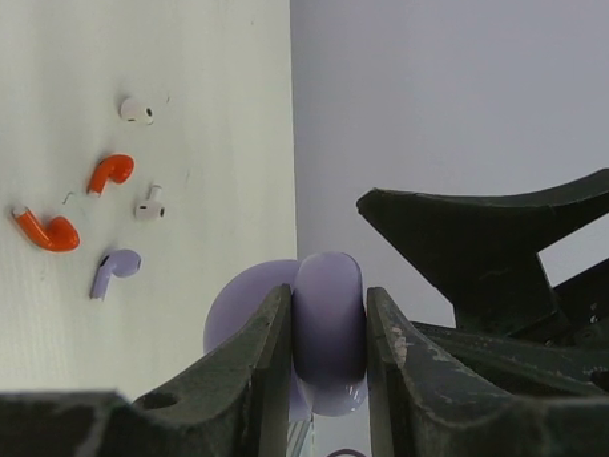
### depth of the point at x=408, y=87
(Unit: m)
0.736m.

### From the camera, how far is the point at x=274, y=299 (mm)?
Depth: 128mm.

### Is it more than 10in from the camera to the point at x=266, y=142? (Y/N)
Y

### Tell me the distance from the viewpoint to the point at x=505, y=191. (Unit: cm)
Around 73.1cm.

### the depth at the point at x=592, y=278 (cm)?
Approximately 22.7cm.

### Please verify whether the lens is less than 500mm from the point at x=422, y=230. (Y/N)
Y

